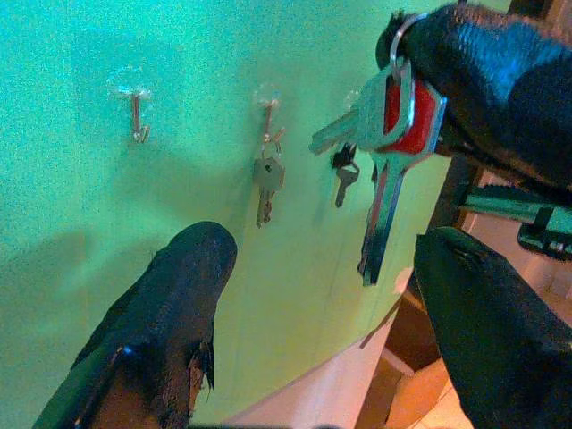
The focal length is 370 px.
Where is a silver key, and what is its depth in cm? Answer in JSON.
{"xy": [269, 172], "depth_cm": 25.3}
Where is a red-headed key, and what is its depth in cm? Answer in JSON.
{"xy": [396, 158], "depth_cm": 9.9}
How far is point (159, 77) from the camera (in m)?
0.186
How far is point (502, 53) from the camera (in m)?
0.073
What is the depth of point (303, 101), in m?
0.261
